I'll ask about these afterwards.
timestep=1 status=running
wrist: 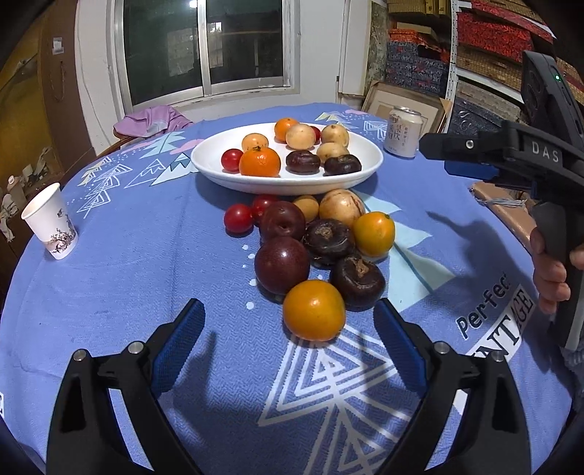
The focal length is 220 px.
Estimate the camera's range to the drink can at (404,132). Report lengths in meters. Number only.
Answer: 0.32
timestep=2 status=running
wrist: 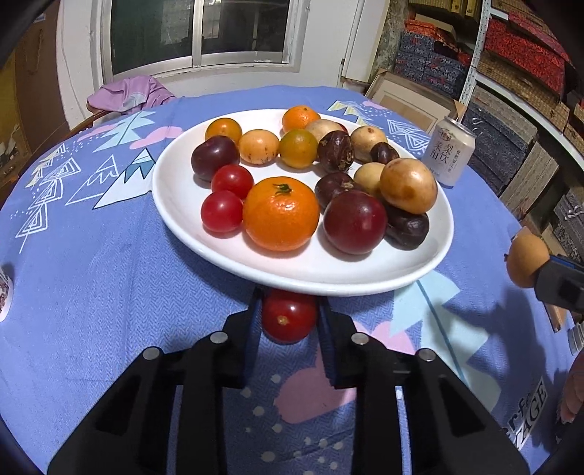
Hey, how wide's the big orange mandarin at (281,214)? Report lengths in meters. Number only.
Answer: 0.04
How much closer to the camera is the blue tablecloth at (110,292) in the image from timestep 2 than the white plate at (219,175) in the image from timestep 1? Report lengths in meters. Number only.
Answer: 0.09
